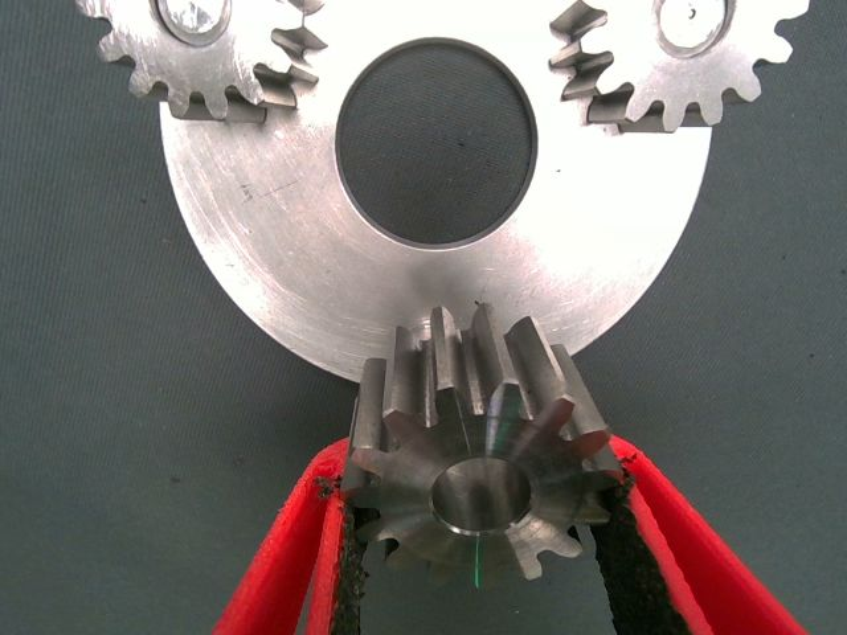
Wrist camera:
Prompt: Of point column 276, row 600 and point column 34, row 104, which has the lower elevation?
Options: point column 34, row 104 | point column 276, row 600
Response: point column 34, row 104

